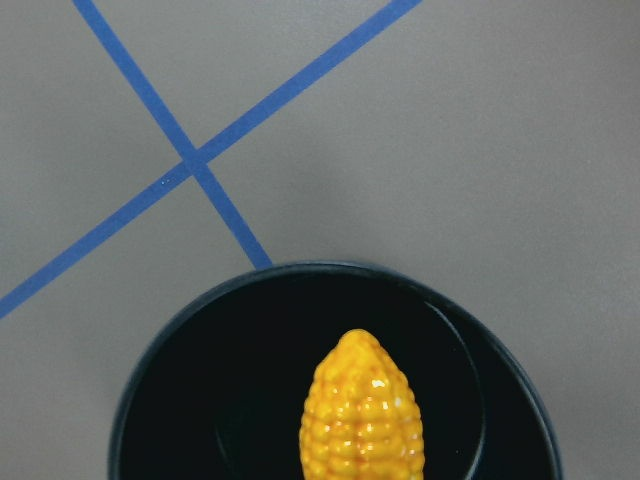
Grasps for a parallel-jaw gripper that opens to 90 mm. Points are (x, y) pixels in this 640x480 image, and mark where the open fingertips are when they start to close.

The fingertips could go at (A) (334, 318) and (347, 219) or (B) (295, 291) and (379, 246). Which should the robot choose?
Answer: A

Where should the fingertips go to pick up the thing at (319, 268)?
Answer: [[333, 294], [334, 244]]

